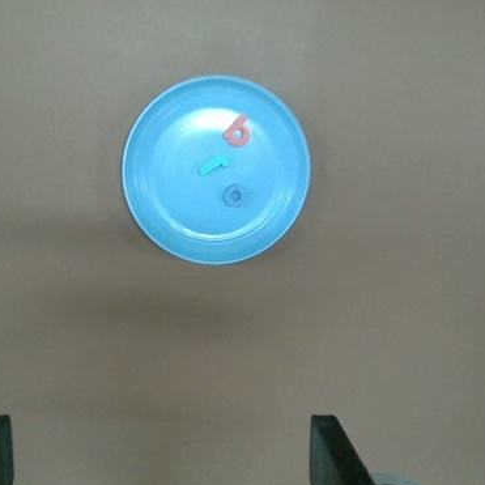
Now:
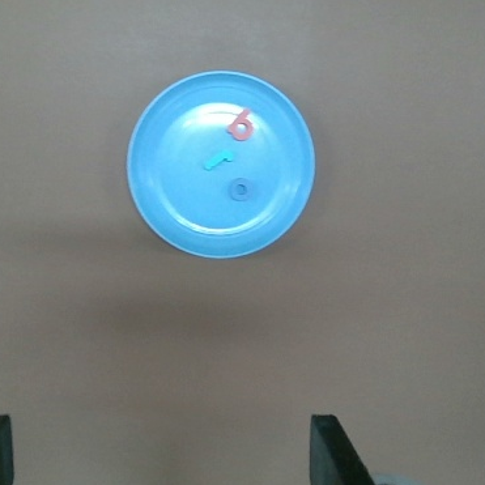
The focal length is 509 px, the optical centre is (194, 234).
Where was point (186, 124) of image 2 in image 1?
[182, 129]
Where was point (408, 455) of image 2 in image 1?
[391, 461]
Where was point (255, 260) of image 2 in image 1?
[247, 266]
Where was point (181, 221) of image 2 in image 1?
[174, 226]
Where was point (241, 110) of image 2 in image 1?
[237, 116]
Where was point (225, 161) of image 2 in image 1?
[220, 167]
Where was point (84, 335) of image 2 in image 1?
[73, 337]
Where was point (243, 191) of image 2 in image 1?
[238, 197]
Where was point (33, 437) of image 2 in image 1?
[18, 438]
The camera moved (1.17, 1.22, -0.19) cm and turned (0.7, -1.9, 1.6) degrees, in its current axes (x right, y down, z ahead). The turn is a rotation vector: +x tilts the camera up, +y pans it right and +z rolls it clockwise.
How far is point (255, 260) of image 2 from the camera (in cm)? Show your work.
Same point in image 1: (247, 266)
Lens distortion: small
Corrected for the turn = (247, 266) rotated by (-0.7, 1.9, -1.6) degrees = (265, 271)
Parallax in y = 271 - 260 = 11 px
Pixels from centre = 271 - 234 = 37 px
Depth = (focal length · move down - pixels from centre · move ahead) / parallax = (509 · 1.22 - 37 · (-0.19)) / 11 = (620.98 - (-7.03)) / 11 = 628.01 / 11 = 57.1 cm
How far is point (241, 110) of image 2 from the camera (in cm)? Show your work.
Same point in image 1: (237, 116)
Lens distortion: small
Corrected for the turn = (237, 116) rotated by (-0.7, 1.9, -1.6) degrees = (251, 121)
Parallax in y = 121 - 110 = 11 px
Pixels from centre = 121 - 234 = -113 px
Depth = (focal length · move down - pixels from centre · move ahead) / parallax = (509 · 1.22 - (-113) · (-0.19)) / 11 = (620.98 - 21.47) / 11 = 599.51 / 11 = 54.5 cm
